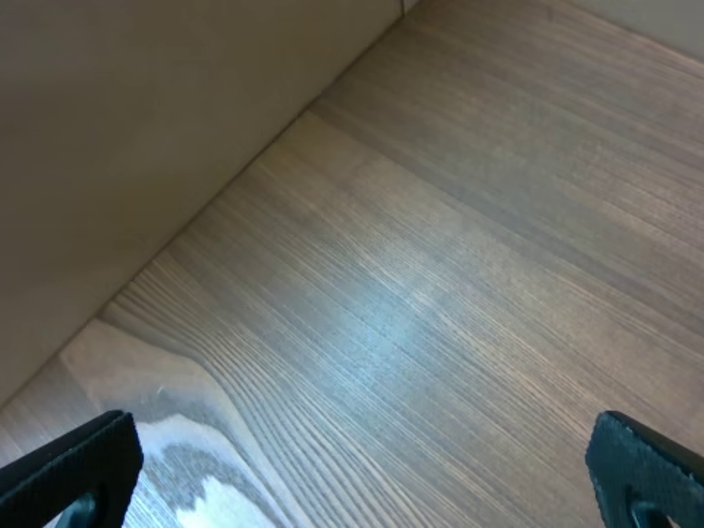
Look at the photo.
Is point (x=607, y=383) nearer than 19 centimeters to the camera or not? nope
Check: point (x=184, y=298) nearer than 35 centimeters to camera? nope
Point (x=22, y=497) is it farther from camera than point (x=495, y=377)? nope
